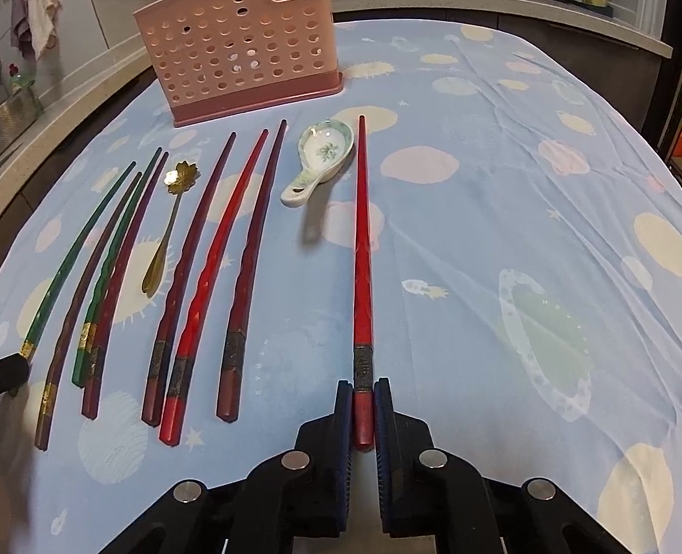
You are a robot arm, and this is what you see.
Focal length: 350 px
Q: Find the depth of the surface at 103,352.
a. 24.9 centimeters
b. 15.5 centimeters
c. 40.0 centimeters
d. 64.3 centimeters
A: b
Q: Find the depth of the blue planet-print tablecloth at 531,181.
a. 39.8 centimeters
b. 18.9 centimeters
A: b
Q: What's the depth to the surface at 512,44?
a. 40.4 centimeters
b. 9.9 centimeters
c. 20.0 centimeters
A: a
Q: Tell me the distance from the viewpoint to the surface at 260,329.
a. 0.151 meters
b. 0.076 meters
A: a
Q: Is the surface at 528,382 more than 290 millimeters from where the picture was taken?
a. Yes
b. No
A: b
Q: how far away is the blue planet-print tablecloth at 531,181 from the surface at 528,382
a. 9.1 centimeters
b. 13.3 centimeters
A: b
